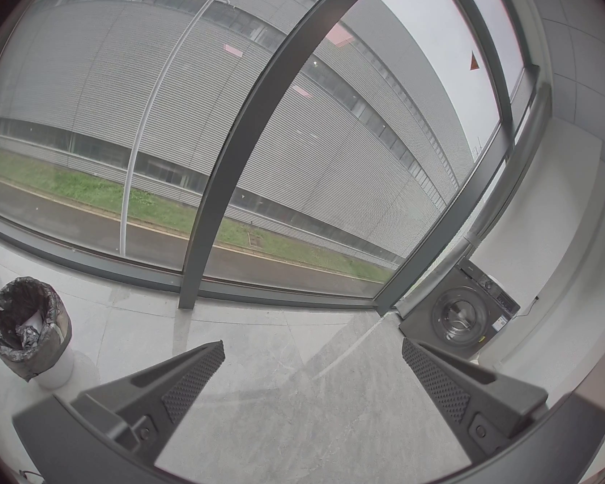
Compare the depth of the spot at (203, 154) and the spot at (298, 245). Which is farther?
spot at (298, 245)
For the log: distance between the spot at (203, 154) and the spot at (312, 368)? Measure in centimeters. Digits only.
96.1
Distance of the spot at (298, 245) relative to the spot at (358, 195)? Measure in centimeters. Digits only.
36.4
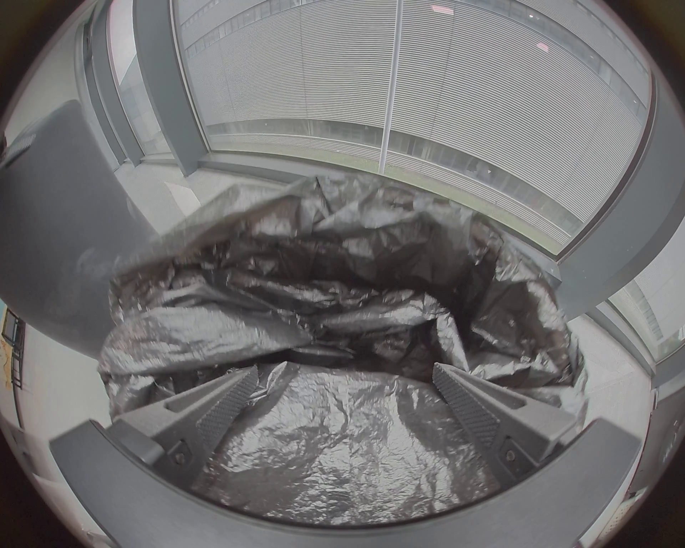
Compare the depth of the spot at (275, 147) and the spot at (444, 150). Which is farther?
spot at (275, 147)
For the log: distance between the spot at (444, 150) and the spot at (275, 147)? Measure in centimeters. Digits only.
52.9
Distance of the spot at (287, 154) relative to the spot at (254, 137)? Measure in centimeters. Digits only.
16.2
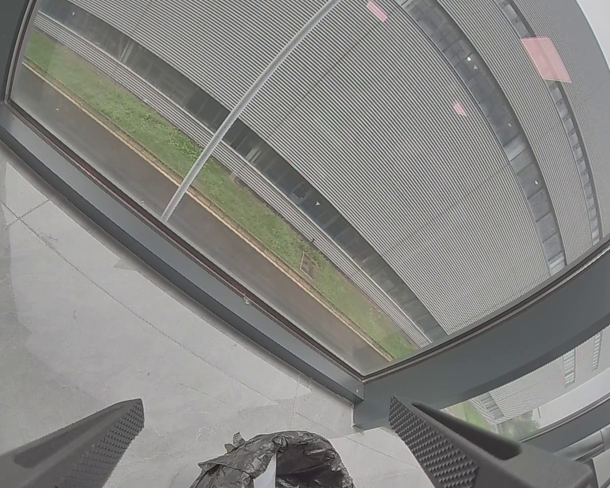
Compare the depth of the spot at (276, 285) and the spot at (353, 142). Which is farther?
spot at (276, 285)
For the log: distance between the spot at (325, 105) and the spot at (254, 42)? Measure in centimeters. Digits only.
15.4
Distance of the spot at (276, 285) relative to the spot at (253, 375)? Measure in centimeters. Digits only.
22.9
